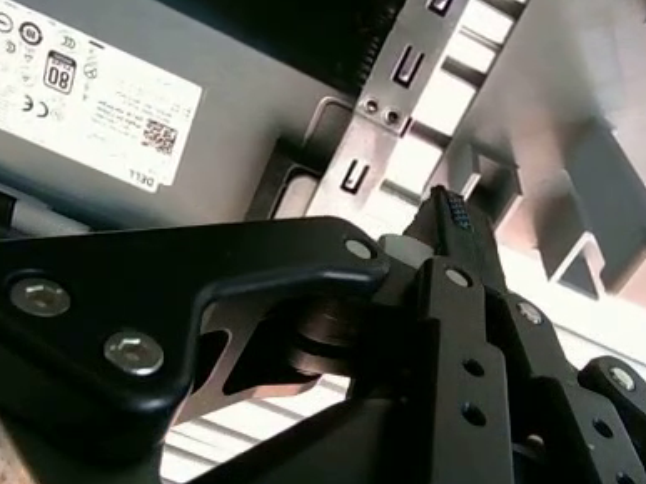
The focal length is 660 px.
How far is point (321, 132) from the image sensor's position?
0.696 feet

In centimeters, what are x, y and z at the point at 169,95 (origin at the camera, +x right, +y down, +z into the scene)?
(-4.7, -4.5, 21.6)

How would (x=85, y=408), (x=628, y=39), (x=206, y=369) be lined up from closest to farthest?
(x=85, y=408), (x=206, y=369), (x=628, y=39)

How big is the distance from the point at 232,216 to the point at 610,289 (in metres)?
0.143

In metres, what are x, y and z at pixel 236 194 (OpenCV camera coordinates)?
(-0.028, -0.016, 0.228)

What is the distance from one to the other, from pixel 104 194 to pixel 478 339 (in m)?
0.169

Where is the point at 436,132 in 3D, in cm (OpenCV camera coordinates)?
(6.4, -6.1, 37.2)

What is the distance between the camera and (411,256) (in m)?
0.133

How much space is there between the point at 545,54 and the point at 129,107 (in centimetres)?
21.8

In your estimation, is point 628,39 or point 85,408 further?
point 628,39

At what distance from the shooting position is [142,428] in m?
0.075

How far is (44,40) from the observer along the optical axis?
0.700ft

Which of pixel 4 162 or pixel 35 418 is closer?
pixel 35 418

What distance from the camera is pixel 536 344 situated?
0.114m

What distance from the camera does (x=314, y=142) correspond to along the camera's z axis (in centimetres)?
21.4

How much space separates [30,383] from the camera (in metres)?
0.076

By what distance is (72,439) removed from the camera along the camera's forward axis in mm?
77

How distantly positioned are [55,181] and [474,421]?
19.1 cm

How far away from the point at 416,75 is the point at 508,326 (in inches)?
3.64

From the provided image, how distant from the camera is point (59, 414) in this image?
76mm

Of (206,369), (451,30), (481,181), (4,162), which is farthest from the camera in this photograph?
(481,181)

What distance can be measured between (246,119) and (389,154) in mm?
48

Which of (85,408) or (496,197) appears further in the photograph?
(496,197)
